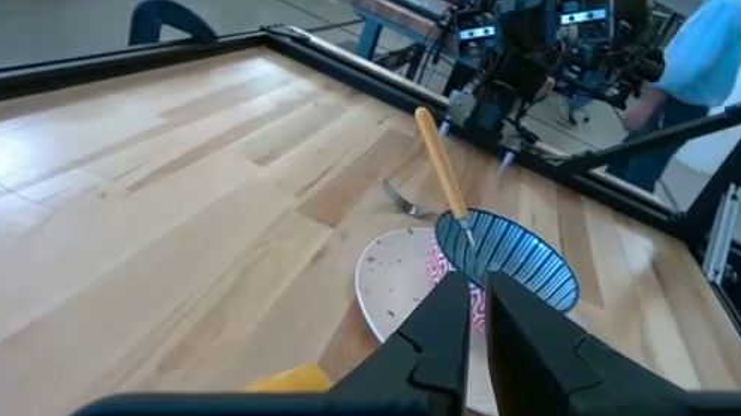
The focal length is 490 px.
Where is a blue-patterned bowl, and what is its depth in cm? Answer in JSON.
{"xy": [512, 252], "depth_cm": 41.6}
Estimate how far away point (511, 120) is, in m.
0.74
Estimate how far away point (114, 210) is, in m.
0.33
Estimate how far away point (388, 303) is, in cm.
35.9
